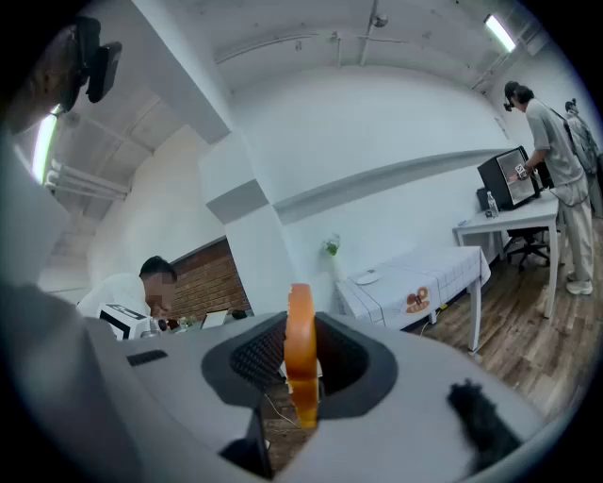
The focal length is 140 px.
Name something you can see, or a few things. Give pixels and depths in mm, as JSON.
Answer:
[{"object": "bread", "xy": [300, 355], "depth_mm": 84}]

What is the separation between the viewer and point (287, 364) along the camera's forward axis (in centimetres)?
8.2

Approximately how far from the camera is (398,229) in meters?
1.064

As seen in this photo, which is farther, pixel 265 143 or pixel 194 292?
pixel 194 292

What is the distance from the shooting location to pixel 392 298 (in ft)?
1.699

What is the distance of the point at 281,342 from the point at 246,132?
1479mm

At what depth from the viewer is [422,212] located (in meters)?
1.047

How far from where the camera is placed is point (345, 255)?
1.094 m

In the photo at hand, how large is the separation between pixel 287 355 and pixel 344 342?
44 millimetres

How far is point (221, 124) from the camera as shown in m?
0.768

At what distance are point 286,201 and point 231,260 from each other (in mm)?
715

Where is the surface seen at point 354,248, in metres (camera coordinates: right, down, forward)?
(0.403, 0.061, 1.090)

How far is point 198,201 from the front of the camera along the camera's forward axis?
1.070 m

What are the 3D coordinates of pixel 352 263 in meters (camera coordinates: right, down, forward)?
(0.388, 0.181, 1.087)

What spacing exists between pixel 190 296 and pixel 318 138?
1911 mm

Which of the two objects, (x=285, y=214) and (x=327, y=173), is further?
(x=285, y=214)

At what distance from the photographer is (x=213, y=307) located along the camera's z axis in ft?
3.840

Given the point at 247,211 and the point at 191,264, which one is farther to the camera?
the point at 191,264
